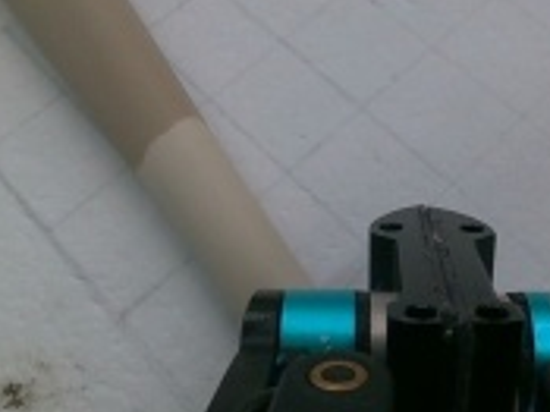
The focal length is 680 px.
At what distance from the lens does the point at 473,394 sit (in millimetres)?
68

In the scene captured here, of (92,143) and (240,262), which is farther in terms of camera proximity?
(92,143)

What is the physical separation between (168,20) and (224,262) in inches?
2.52

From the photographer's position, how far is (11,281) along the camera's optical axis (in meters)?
0.13

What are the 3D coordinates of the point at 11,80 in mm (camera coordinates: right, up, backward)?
(-54, 26, -152)

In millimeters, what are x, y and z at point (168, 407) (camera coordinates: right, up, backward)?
(-17, -33, -115)

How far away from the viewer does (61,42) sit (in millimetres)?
135

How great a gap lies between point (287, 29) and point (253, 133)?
2.6 centimetres

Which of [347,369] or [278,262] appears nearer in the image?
[347,369]

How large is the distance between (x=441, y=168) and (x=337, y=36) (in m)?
0.04

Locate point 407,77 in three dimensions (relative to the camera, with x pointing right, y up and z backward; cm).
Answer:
(2.7, 2.6, -13.5)

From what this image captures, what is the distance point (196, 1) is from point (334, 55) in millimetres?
34

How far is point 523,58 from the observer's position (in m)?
0.13

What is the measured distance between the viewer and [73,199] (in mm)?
136

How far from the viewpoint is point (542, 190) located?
120 mm

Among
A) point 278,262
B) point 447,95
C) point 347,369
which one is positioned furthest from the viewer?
point 447,95

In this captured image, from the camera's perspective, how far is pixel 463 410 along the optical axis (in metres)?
0.07

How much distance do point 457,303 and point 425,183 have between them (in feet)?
0.18

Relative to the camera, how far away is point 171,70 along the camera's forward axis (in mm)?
141

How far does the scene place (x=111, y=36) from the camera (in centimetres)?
12.7

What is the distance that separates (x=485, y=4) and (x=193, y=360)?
92 millimetres

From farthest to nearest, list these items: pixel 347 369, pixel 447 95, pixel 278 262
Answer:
1. pixel 447 95
2. pixel 278 262
3. pixel 347 369

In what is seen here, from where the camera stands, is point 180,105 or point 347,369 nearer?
point 347,369
